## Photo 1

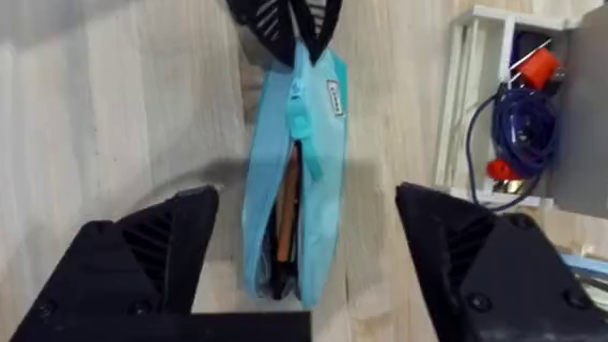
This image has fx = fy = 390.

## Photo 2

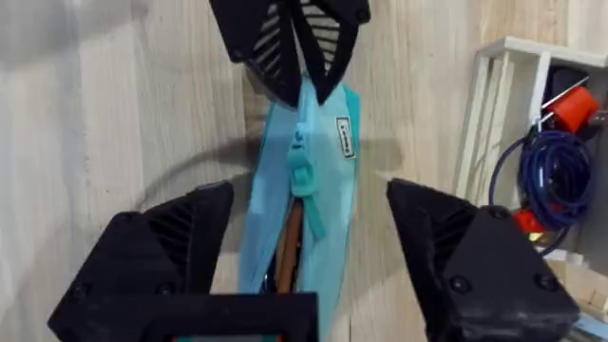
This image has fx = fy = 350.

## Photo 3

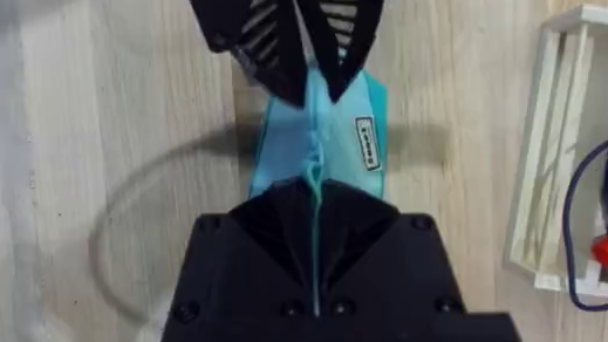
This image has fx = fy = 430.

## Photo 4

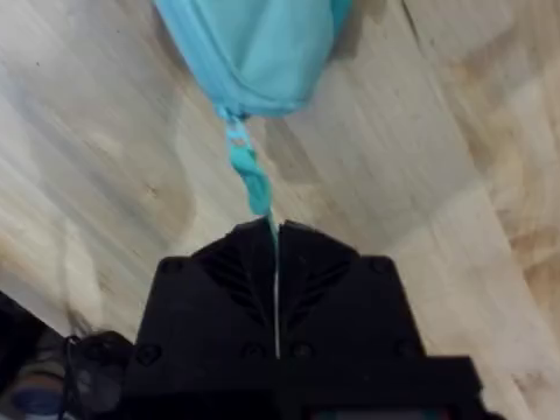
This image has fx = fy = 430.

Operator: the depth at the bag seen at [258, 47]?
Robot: That's 166mm.
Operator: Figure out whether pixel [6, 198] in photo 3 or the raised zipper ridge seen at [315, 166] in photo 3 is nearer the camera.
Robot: the raised zipper ridge seen at [315, 166] in photo 3
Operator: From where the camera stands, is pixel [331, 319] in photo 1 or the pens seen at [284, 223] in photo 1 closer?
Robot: The closer one is the pens seen at [284, 223] in photo 1.
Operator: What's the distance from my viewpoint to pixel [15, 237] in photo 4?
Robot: Looks like 375mm.
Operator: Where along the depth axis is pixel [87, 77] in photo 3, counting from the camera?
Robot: About 289mm.
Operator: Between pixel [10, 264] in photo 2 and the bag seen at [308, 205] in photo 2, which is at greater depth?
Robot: The more distant is pixel [10, 264] in photo 2.
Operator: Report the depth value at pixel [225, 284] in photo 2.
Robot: Close to 322mm.
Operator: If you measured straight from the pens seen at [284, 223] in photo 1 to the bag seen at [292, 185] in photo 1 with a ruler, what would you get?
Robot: It comes to 36mm.
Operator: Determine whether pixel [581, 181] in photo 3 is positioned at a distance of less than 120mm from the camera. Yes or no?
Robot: no
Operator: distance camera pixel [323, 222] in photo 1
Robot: Around 320mm.
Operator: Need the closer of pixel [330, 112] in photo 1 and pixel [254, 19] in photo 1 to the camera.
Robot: Looks like pixel [254, 19] in photo 1.
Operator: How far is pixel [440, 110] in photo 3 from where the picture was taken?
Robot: Roughly 304mm from the viewpoint.
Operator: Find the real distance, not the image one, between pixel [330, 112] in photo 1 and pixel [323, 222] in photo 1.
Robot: Somewhere around 92mm.
